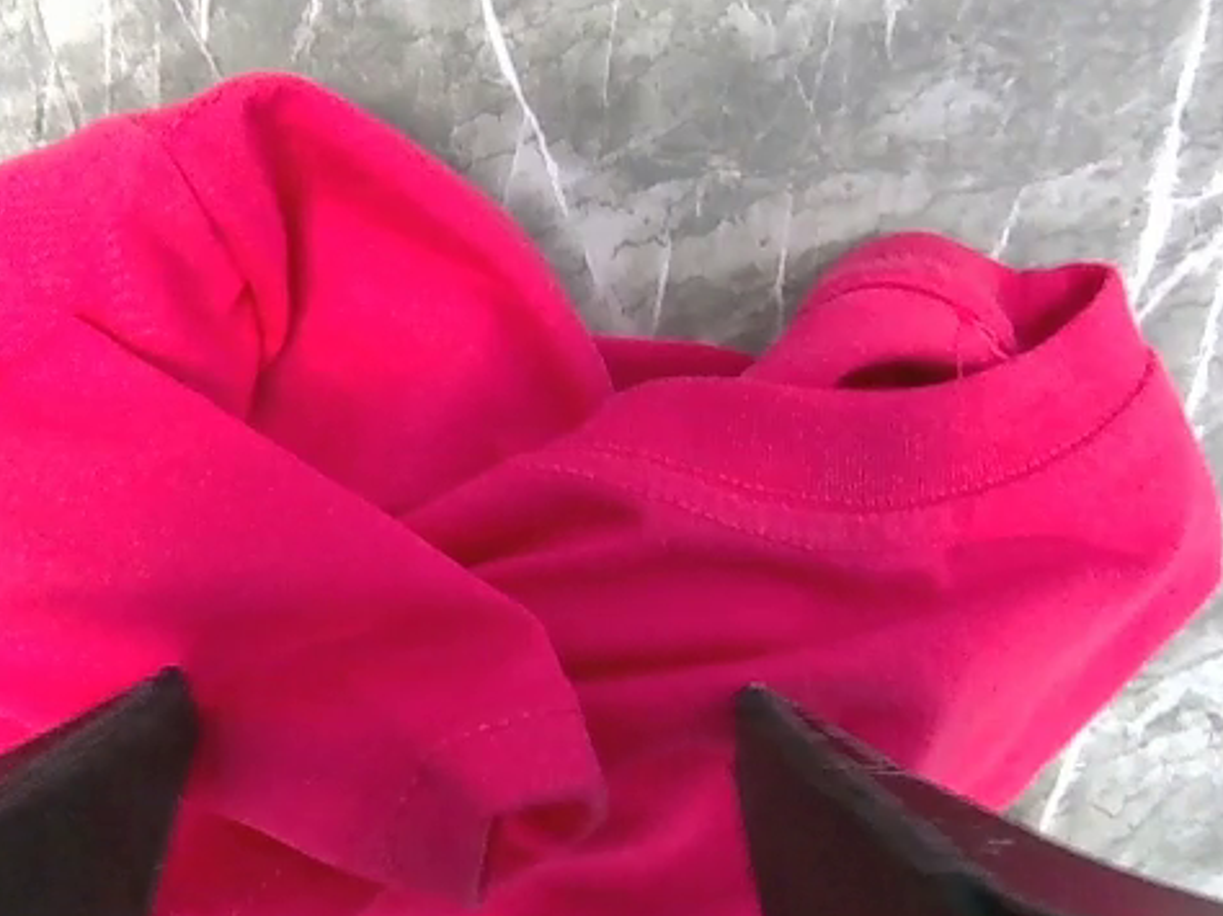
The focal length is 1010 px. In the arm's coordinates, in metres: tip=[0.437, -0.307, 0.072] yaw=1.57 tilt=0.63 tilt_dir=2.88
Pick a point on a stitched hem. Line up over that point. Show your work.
Stitched hem: pixel (543, 759)
Spot straight below the gripper: (459, 704)
Gap right in the image ≈ 0.011 m
Gap up in the image ≈ -0.006 m
Image right, in the arm's axes = (cos(yaw), sin(yaw)) = (cos(1.57), sin(1.57)) = (0.001, 1.000)
Image up, in the arm's axes = (-sin(yaw), cos(yaw)) = (-1.000, 0.001)
Move = gap right × image right + gap up × image up = 0.011 × (0.001, 1.000) + (-0.006) × (-1.000, 0.001) = (0.006, 0.011) m
Target = tip + move = (0.437, -0.307) + (0.006, 0.011) = (0.443, -0.296) m
Distance to move = √(0.006² + 0.011²) = 0.013 m
Lined up before the move (within 0.02 m)? 0.013 < 0.02, so yes
